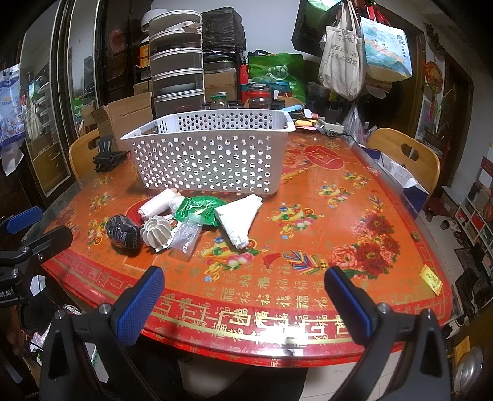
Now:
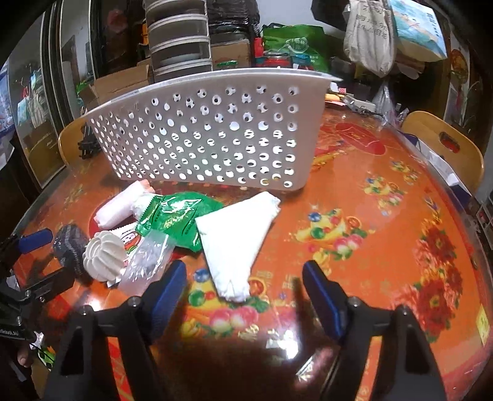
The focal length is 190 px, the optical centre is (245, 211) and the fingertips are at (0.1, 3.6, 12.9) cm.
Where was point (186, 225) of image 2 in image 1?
[207, 214]
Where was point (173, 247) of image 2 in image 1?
[202, 225]
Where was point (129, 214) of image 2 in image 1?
[165, 209]
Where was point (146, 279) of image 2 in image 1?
[188, 240]
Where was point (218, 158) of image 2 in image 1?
[224, 175]
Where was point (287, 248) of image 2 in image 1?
[267, 224]
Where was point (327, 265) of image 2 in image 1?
[291, 232]
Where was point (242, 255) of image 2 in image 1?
[242, 225]
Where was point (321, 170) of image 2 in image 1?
[289, 182]
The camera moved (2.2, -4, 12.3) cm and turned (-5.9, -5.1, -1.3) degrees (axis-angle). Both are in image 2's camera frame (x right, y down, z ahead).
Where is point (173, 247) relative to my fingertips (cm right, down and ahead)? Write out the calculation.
Same point in image 1: (202, 225)
Lens distortion: too large to triangulate
Depth by eye ~ 14.5 cm
Right of the camera ~ -5.9 cm
Down from the camera ~ 3.0 cm
Offset = (right, down, depth) - fingertips = (-5.9, 3.0, 14.5) - (0.1, 3.6, 12.9) = (-6.0, -0.6, 1.6) cm
Between the fingers? no
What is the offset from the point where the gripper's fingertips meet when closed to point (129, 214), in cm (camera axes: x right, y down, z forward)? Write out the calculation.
Same point in image 1: (165, 209)
Lens distortion: too large to triangulate
Depth by eye ~ 18.3 cm
Right of the camera ~ -12.8 cm
Down from the camera ~ 0.4 cm
Offset = (right, down, depth) - fingertips = (-12.8, 0.4, 18.3) - (0.1, 3.6, 12.9) = (-12.9, -3.2, 5.4) cm
Between the fingers? no
